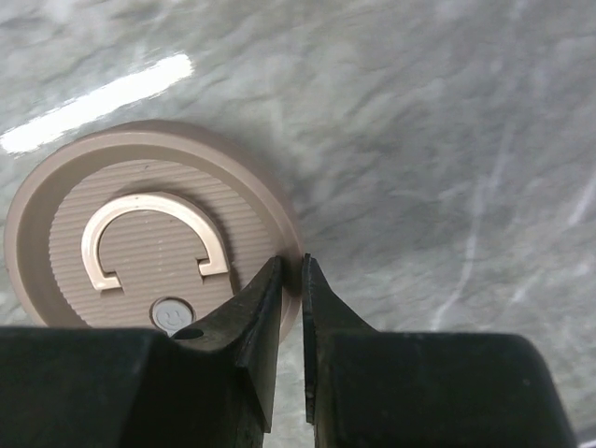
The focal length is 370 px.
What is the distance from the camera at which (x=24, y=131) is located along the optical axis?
0.463 feet

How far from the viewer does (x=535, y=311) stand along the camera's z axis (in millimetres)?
178

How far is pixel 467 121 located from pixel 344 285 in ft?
0.286

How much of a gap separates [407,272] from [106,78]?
146mm

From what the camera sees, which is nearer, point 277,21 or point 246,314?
point 246,314

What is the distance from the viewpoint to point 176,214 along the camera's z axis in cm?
13.9

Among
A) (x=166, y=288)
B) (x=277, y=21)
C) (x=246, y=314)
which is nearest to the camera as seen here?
(x=246, y=314)

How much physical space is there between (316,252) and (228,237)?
0.040 m

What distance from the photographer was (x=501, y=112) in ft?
0.464

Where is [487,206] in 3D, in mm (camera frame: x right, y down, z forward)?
(82, -8, 156)

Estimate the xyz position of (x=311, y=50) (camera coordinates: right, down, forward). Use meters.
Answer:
(0.005, -0.063, 0.132)

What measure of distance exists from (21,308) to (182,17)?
14.8 cm

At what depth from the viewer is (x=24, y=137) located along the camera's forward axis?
142 millimetres

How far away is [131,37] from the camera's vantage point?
0.425 feet

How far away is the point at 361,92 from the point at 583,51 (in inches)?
3.32

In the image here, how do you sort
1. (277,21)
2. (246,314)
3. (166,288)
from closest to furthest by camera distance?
1. (246,314)
2. (277,21)
3. (166,288)

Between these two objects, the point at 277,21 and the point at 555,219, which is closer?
the point at 277,21

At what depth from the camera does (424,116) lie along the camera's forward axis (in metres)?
0.141

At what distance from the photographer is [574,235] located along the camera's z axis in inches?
6.39

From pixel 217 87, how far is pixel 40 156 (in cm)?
7.6

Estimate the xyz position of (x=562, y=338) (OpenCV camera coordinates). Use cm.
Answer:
(13.6, 5.9, 18.5)

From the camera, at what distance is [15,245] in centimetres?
13.6
